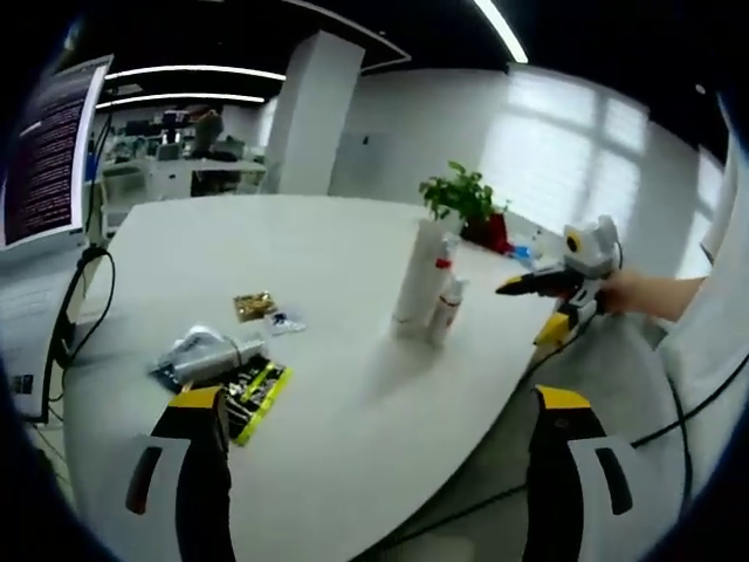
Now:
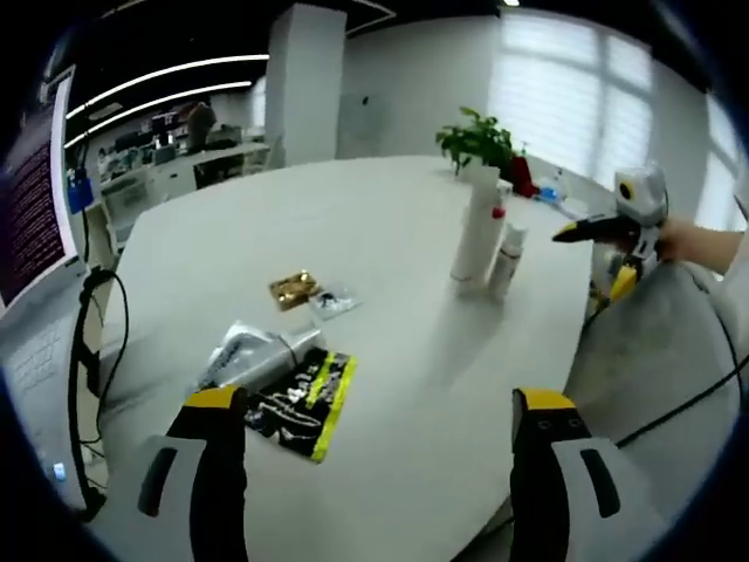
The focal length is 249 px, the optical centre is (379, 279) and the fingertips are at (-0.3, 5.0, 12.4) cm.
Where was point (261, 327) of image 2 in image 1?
[219, 330]
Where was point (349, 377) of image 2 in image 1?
[282, 384]
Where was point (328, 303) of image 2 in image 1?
[279, 322]
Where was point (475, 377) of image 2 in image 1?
[397, 406]
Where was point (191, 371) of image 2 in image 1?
[153, 352]
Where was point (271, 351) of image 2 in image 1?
[222, 349]
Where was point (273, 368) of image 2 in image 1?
[220, 362]
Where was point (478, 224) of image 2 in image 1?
[421, 272]
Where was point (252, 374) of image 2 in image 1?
[203, 363]
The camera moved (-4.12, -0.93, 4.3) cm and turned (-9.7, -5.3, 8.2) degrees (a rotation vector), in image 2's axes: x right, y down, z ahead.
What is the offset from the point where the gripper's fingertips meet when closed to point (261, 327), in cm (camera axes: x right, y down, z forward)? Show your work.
In image 1: (219, 330)
Lens distortion: too large to triangulate
Depth by eye ≈ 27.8 cm
Right of the camera ≈ -14.5 cm
Down from the camera ≈ 5.9 cm
Offset = (right, down, depth) - fingertips = (-14.5, 5.9, 27.8) - (-0.3, 5.0, 12.4) = (-14.2, 0.9, 15.4) cm
Is that point where the fingertips would close? no
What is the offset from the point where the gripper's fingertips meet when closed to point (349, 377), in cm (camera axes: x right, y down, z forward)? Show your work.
In image 1: (282, 384)
Lens distortion: too large to triangulate
Depth by eye ≈ 23.7 cm
Right of the camera ≈ -3.0 cm
Down from the camera ≈ 10.0 cm
Offset = (right, down, depth) - fingertips = (-3.0, 10.0, 23.7) - (-0.3, 5.0, 12.4) = (-2.7, 5.0, 11.3) cm
Is that point where the fingertips would close? no
